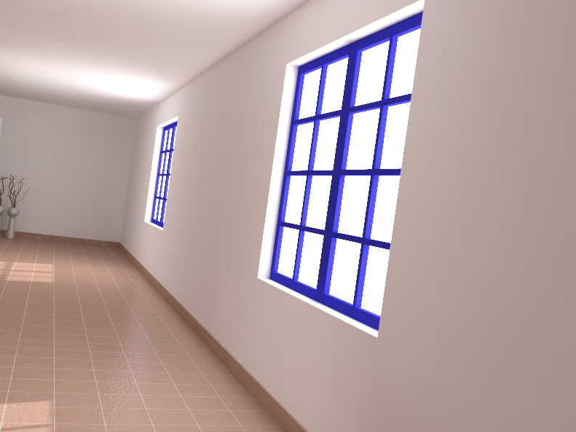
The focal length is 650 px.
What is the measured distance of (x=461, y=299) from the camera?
2201 mm

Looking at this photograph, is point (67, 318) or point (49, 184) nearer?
point (67, 318)

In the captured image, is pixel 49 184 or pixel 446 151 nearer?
pixel 446 151

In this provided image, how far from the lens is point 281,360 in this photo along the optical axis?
12.1ft

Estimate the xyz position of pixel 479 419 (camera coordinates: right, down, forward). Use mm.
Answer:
(605, 644, 2036)

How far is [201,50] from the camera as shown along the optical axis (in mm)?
5836

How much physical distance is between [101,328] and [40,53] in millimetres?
3412

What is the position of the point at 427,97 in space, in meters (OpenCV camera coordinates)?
(0.56, -0.47, 2.57)

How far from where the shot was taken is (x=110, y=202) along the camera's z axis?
12367mm

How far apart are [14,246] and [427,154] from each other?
30.1ft

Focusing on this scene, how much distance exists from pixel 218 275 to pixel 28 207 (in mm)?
7883

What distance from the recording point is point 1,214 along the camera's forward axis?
1147 cm

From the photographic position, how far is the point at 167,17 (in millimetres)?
4893

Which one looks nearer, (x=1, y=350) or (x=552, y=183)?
(x=552, y=183)

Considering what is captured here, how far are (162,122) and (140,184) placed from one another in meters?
1.83

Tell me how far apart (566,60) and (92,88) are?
8.23 metres

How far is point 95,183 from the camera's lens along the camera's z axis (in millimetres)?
12249

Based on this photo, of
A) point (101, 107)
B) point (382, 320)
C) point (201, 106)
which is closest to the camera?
point (382, 320)

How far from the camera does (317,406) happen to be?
3.17m

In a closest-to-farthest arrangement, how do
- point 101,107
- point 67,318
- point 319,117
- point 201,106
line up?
point 319,117 < point 67,318 < point 201,106 < point 101,107

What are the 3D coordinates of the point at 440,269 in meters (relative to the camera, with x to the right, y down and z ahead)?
(0.55, 0.20, 2.34)

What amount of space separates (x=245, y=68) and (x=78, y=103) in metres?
6.90

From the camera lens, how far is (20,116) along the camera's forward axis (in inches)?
462
